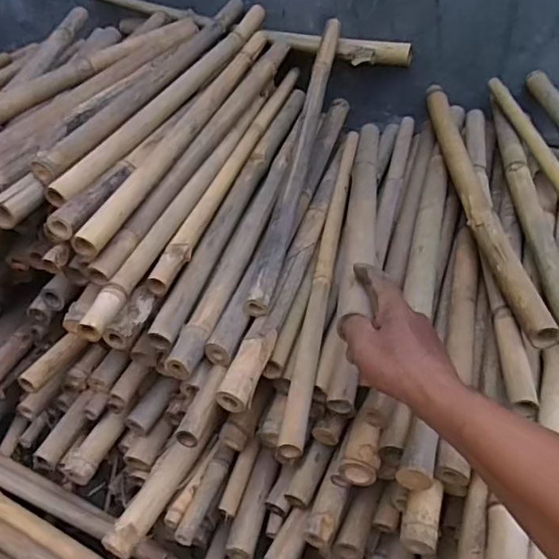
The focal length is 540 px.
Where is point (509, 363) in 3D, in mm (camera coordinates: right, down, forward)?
(231, 84, 544)

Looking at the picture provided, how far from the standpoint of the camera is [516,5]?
87.4 centimetres

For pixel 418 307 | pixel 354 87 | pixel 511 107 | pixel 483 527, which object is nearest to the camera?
pixel 483 527

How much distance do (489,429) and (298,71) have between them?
2.728 ft

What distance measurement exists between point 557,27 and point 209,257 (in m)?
0.67

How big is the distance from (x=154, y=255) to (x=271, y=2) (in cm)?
63.5

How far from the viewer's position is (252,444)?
0.72 meters

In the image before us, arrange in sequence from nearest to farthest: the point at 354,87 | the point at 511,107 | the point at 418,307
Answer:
the point at 418,307 → the point at 511,107 → the point at 354,87

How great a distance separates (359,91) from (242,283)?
55.7cm

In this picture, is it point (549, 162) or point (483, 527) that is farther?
point (549, 162)

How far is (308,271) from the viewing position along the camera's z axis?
2.440 feet

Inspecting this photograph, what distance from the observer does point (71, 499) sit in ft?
2.54

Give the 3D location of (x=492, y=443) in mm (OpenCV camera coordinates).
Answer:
(145, 112, 368)

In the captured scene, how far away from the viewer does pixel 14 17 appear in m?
1.27

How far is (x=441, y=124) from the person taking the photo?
0.86 metres

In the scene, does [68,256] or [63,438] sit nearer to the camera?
[68,256]

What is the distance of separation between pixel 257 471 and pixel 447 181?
49.3 cm

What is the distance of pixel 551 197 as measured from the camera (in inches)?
29.48

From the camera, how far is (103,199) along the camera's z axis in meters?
0.65

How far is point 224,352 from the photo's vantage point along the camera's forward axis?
60.8 centimetres

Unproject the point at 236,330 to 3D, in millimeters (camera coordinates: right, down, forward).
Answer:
(-50, 59, 628)

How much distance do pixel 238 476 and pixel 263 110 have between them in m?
0.59

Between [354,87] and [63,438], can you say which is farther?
[354,87]
